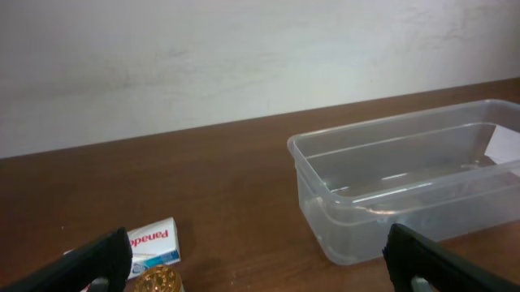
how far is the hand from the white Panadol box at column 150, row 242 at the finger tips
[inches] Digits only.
9.4

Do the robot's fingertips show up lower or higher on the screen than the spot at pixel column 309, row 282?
higher

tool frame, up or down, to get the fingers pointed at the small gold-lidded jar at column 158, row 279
down

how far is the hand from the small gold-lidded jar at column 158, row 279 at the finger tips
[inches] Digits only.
6.7

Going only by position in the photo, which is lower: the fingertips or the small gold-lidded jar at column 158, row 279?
the small gold-lidded jar at column 158, row 279

